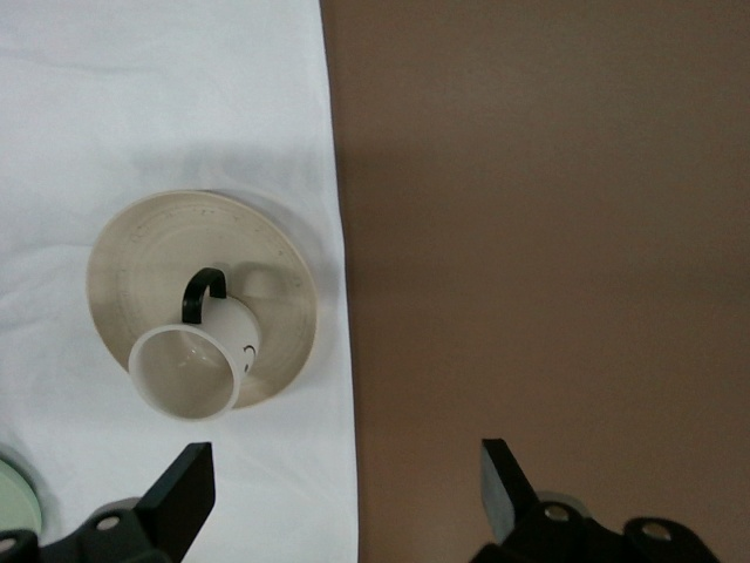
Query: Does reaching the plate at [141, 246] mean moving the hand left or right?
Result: left
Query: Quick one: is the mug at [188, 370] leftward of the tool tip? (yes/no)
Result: Yes.
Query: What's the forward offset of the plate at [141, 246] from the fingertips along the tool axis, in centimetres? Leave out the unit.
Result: 27.6
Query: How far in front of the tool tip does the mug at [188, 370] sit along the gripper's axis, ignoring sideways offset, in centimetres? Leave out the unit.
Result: 29.9
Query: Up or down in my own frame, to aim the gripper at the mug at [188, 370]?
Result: down
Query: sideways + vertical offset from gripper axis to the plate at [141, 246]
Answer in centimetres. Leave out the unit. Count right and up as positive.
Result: [-21.2, 6.3]
